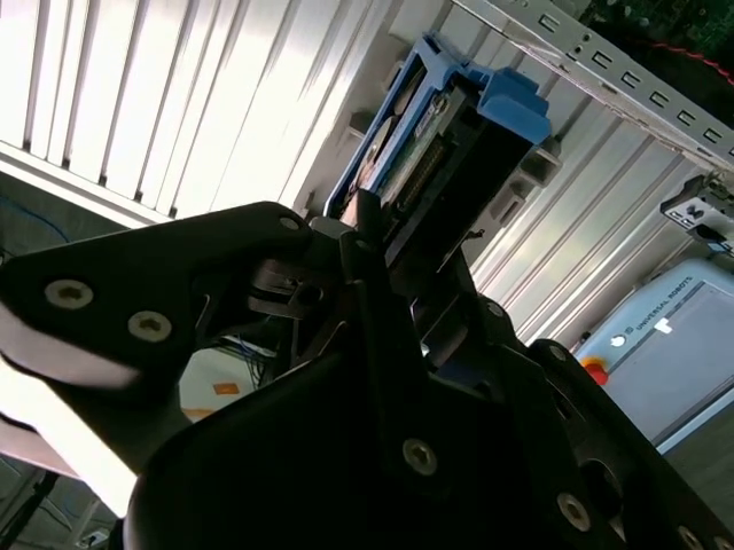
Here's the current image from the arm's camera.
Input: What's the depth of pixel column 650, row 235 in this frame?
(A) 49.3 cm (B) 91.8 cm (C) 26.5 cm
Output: (A)
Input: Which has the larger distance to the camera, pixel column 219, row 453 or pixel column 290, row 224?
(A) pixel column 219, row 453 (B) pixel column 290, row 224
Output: (B)
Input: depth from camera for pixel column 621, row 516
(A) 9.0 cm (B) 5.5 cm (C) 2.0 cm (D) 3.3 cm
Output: (A)
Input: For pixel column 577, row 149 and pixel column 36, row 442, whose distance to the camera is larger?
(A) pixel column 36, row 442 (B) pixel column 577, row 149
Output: (B)
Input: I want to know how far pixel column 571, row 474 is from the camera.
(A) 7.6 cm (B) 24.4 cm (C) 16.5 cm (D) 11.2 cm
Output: (A)
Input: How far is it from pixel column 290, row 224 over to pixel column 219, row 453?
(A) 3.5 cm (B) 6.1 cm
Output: (B)
